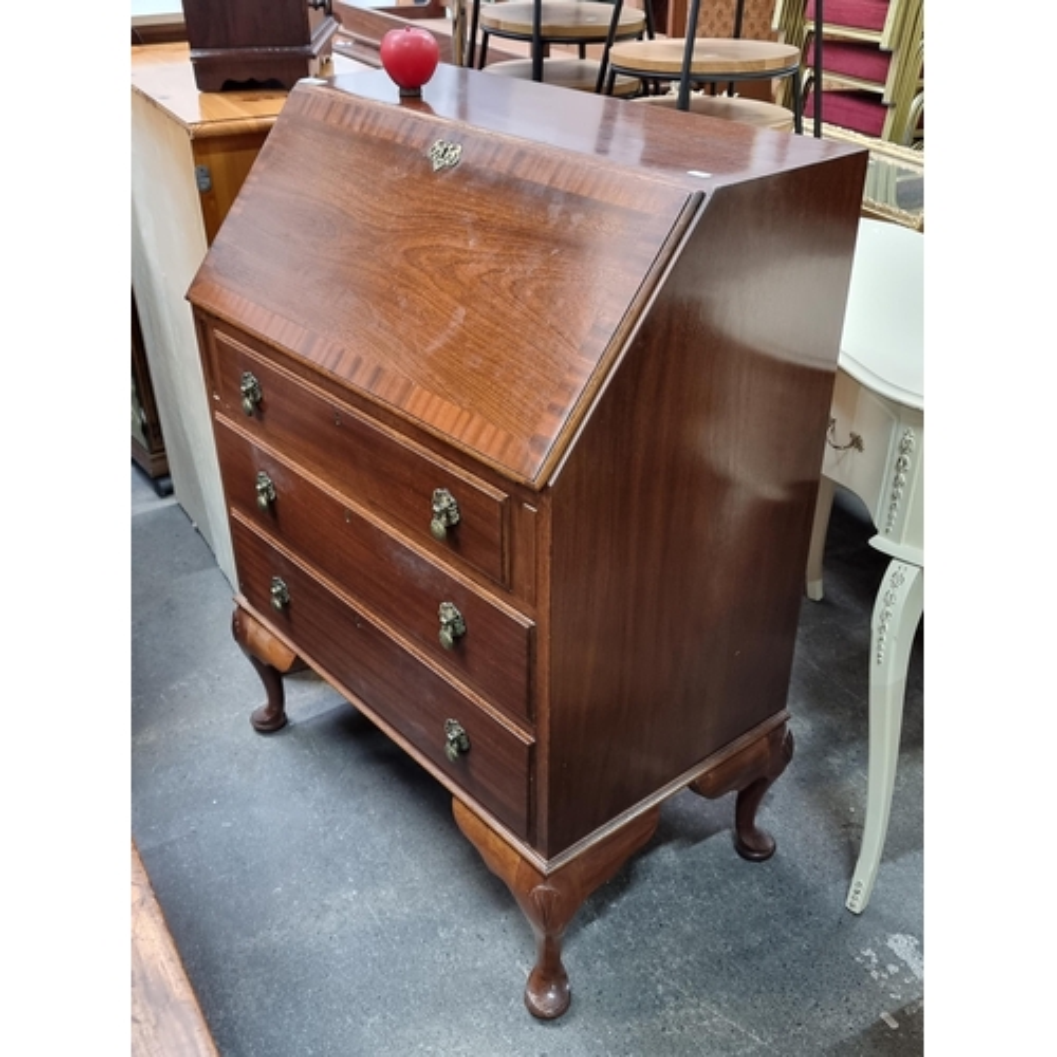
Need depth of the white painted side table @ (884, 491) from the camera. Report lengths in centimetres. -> 176.6 centimetres.
